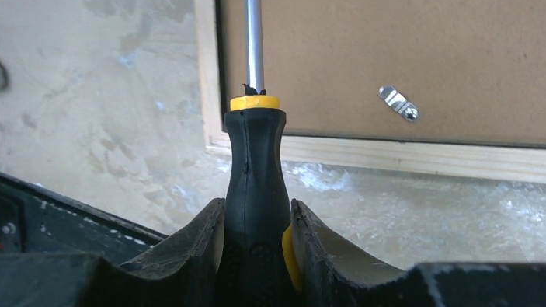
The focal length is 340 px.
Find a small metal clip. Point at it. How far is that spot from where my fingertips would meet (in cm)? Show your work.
Where the fingertips would meet: pixel (260, 210), depth ≈ 14.8 cm
Small metal clip: pixel (394, 99), depth ≈ 17.1 cm
Ahead = object depth - fingertip depth = 17.1 - 14.8 = 2.3 cm
Right of the fingertips ≈ 6.8 cm
Down from the fingertips ≈ -5.2 cm
Straight-line distance = √(ahead² + right² + down²) = √(2.3² + 6.8² + (-5.2)²) = 8.9 cm
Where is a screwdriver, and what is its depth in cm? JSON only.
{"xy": [259, 283], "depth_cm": 10.0}
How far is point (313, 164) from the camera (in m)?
0.21
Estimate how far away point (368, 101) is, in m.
0.18
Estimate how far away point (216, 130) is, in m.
0.22
